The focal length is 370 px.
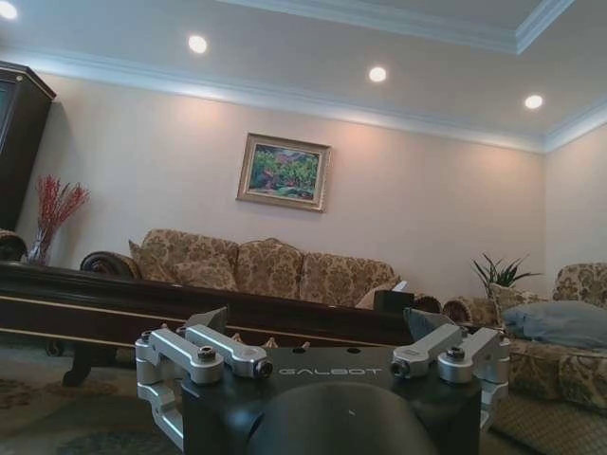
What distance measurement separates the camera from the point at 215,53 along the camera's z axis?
3.05m

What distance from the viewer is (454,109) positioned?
340.3 cm

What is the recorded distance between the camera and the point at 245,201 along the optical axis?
10.543 feet

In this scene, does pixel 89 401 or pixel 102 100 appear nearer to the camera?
pixel 89 401

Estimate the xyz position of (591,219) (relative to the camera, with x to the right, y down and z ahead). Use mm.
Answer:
(2361, -87, 2961)

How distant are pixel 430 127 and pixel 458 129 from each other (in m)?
0.29

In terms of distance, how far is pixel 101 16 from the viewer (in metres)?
2.78

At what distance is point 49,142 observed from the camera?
3.14m

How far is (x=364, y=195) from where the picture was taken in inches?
131.10

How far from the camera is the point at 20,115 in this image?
2841 millimetres

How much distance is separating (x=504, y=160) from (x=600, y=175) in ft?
2.58

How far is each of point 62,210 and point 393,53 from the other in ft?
9.41

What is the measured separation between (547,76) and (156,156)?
3219 millimetres

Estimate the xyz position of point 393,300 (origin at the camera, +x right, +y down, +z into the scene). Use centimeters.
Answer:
(33.5, 24.9, 132.0)

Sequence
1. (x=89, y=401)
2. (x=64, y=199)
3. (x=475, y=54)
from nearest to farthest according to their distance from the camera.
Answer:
1. (x=89, y=401)
2. (x=475, y=54)
3. (x=64, y=199)

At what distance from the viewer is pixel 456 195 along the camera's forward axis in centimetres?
341.7

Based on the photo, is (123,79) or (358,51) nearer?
(358,51)

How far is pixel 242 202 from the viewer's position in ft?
10.53

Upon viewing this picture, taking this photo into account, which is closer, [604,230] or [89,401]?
[89,401]

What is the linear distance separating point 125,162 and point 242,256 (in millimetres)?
1351

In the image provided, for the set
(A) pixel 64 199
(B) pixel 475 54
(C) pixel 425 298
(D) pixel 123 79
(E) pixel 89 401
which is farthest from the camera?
(D) pixel 123 79

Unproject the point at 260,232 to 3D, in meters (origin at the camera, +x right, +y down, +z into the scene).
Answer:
(-0.331, 0.022, 3.172)

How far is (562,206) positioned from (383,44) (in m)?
2.16
